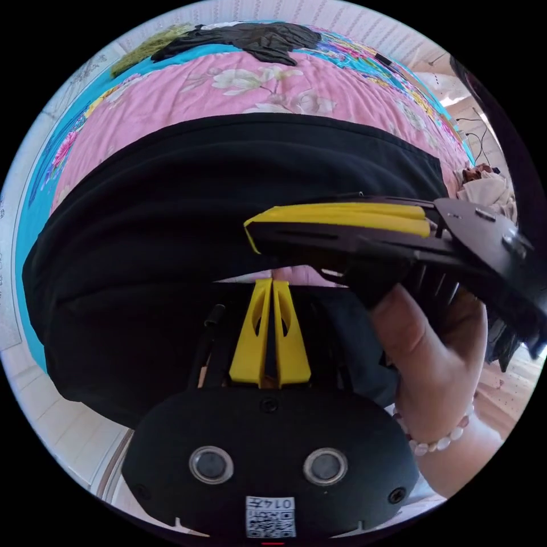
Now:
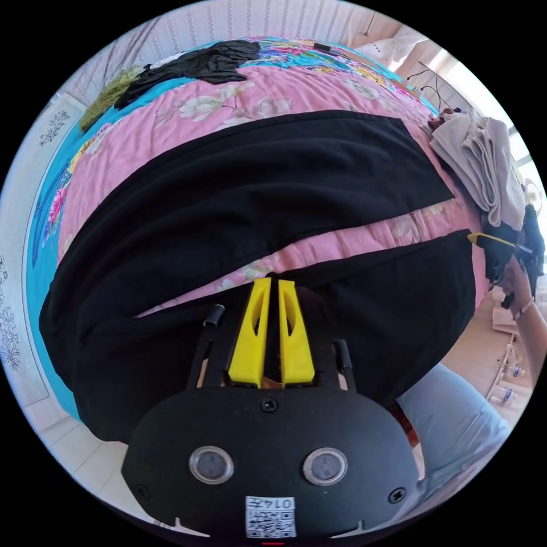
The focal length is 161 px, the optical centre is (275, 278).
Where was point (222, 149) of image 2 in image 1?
[245, 136]
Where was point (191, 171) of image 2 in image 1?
[202, 156]
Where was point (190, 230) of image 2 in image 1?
[185, 226]
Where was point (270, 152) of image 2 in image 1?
[297, 157]
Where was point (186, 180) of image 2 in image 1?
[194, 165]
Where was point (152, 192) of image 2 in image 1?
[153, 169]
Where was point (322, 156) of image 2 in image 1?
[351, 178]
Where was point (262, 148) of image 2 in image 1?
[289, 149]
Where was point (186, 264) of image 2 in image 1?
[174, 264]
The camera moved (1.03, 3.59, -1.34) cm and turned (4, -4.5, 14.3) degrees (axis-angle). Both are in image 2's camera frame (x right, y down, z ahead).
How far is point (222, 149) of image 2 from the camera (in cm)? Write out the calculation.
Match in image 1: (245, 136)
Lens distortion: too large to triangulate
Depth by eye ≈ 18.6 cm
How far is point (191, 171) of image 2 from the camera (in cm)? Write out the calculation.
Match in image 1: (202, 156)
Lens distortion: too large to triangulate
Depth by eye ≈ 15.8 cm
